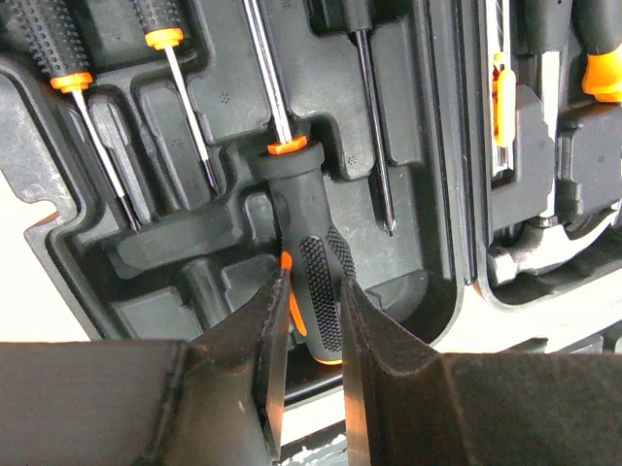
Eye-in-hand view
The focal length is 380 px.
Question: In a Ken Burns effect going from the black-and-orange screwdriver near [316, 252] to the cross-tip screwdriver near [158, 15], does the view drift right or left?
Answer: left

Question: Horizontally speaking, is the cross-tip screwdriver near [158, 15] between the black-and-orange screwdriver near [316, 252] and the right edge of the image?
Answer: no

